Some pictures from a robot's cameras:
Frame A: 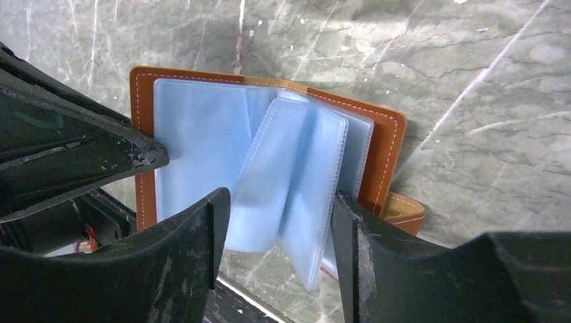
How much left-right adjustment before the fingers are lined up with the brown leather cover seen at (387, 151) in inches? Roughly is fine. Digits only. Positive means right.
2

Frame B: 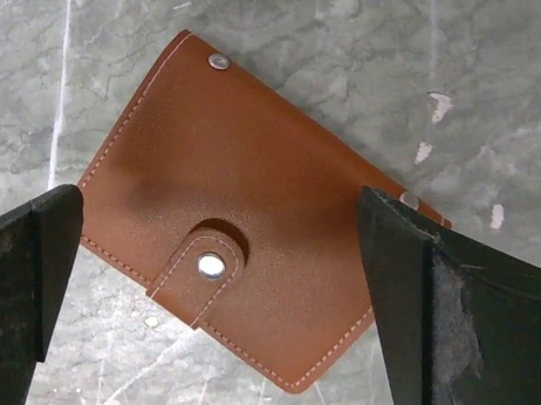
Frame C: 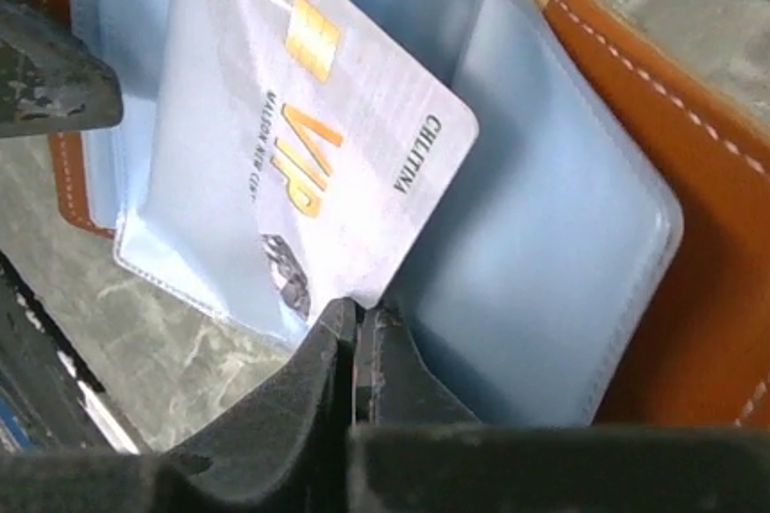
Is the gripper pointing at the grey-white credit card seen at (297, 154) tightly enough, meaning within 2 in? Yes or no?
Yes

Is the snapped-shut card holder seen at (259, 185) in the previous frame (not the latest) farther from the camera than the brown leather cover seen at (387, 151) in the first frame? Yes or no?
Yes

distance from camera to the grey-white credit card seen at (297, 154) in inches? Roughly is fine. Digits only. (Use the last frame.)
5

